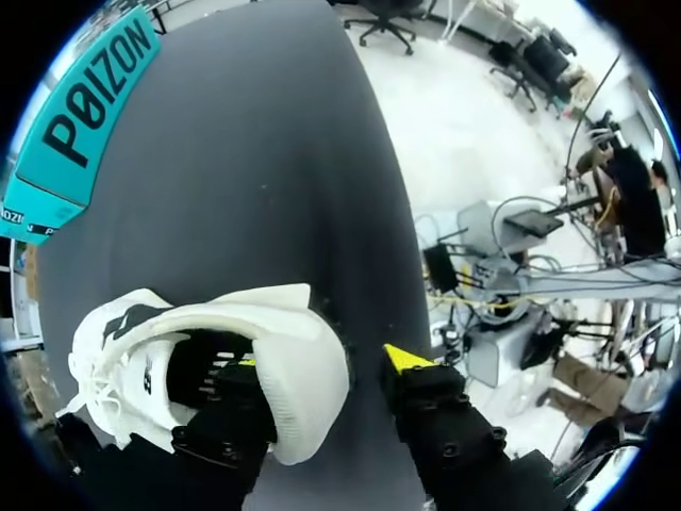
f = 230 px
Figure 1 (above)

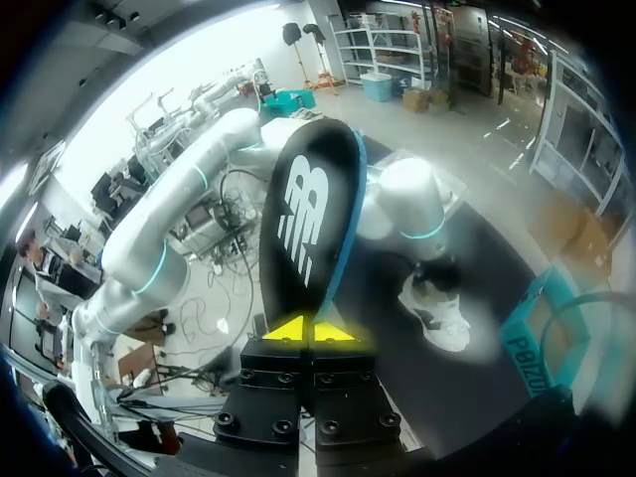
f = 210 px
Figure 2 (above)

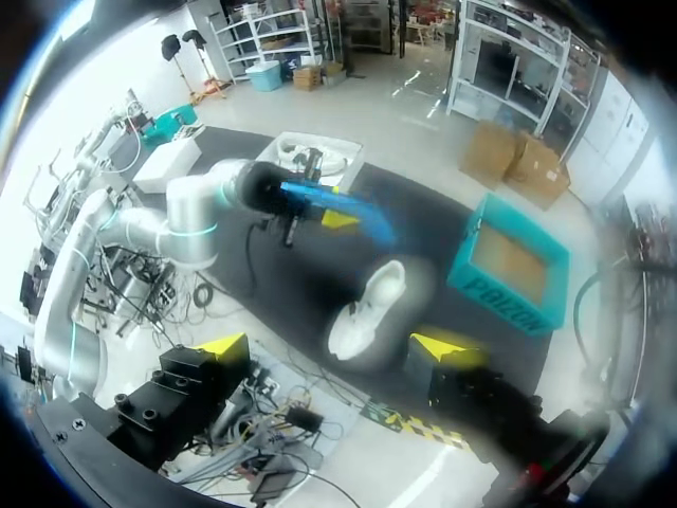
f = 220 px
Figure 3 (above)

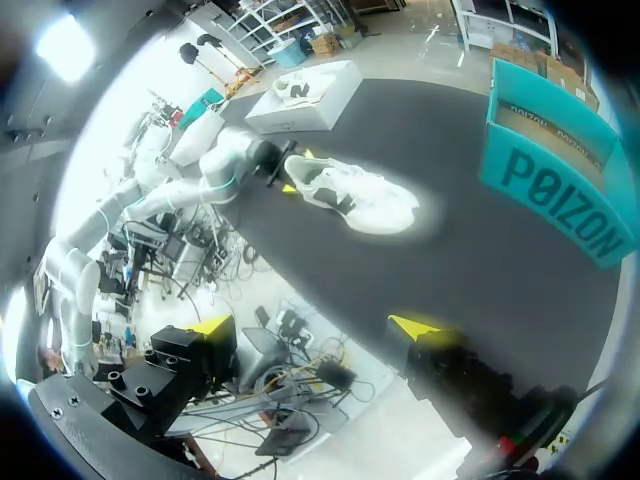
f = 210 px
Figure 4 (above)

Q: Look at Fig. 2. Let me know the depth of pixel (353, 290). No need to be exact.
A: 67 centimeters.
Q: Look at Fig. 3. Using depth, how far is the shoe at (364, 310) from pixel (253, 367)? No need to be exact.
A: 96 centimeters.
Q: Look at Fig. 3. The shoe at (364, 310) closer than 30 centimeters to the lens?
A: No.
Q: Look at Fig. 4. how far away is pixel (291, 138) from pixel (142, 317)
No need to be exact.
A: 460 centimeters.
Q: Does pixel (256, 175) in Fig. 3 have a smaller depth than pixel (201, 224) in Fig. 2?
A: Yes.
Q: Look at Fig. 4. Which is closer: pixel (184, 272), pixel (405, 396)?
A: Pixel (405, 396).
